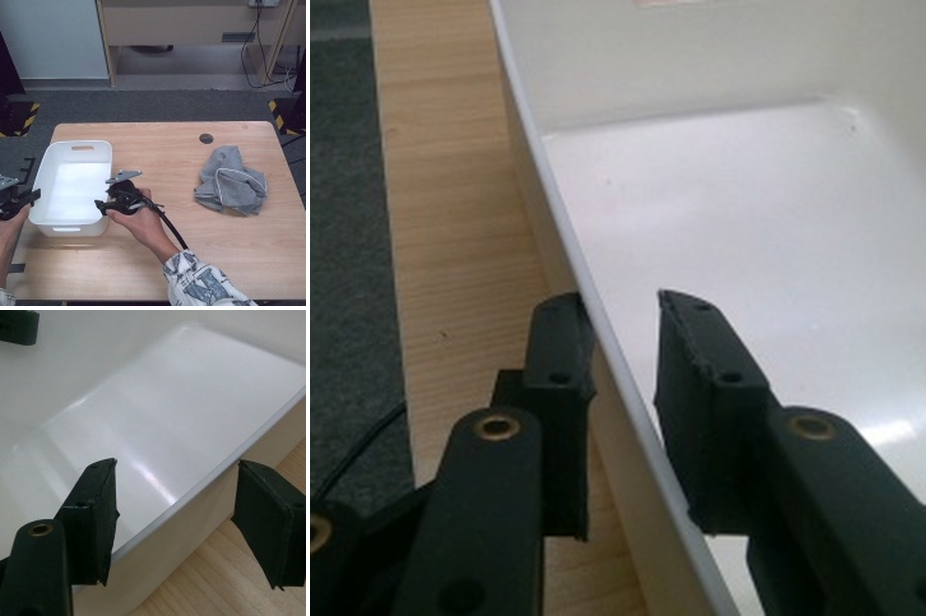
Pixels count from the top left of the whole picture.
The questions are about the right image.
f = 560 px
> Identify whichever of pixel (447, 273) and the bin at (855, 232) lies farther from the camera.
I think the bin at (855, 232).
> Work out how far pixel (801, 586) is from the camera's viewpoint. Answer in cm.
Roughly 6.6 cm from the viewpoint.
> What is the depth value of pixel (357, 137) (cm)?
109.2 cm or so.
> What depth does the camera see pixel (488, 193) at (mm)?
I'd estimate 234 mm.
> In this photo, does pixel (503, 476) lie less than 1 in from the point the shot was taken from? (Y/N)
N.
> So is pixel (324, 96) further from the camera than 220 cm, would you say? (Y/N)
N.
